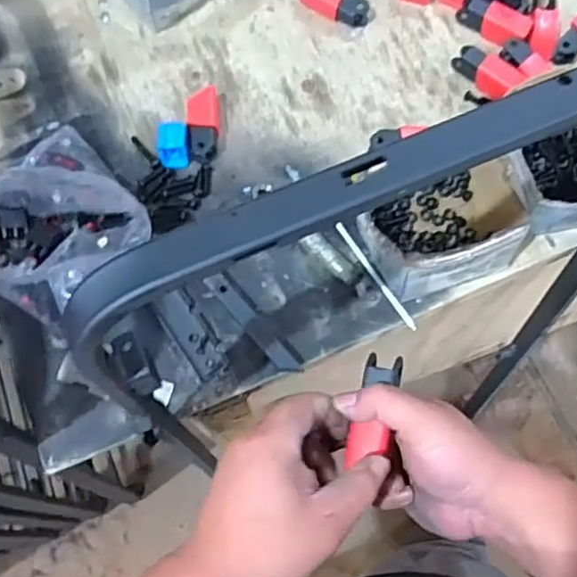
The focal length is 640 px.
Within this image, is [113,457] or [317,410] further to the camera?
[113,457]

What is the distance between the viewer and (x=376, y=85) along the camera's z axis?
783 mm

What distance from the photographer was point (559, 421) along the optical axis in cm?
138.0

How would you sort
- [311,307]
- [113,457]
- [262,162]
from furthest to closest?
[113,457]
[262,162]
[311,307]

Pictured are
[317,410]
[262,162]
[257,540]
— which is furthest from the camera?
[262,162]

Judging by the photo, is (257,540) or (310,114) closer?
(257,540)

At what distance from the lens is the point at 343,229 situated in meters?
0.700

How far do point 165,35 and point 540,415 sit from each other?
3.567ft

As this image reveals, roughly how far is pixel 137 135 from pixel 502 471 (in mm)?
556

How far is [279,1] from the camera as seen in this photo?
82.6 cm

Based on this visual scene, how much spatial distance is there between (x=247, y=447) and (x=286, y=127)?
47.3 centimetres

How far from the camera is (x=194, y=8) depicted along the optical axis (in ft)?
2.674

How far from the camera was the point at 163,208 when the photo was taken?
713mm

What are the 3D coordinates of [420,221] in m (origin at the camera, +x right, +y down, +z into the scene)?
(0.146, -0.073, 0.708)

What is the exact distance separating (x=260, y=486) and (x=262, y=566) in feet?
0.146

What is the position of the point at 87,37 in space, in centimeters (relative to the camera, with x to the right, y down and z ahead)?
(-24.6, -30.6, 80.4)

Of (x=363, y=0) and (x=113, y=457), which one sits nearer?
(x=363, y=0)

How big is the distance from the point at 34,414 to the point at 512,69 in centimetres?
65.2

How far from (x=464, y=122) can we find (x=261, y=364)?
35.2cm

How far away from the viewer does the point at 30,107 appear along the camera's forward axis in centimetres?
76.9

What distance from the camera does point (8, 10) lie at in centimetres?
82.2

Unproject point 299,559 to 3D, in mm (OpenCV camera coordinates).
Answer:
(6, 153, 348)

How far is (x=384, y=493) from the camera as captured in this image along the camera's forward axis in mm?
442
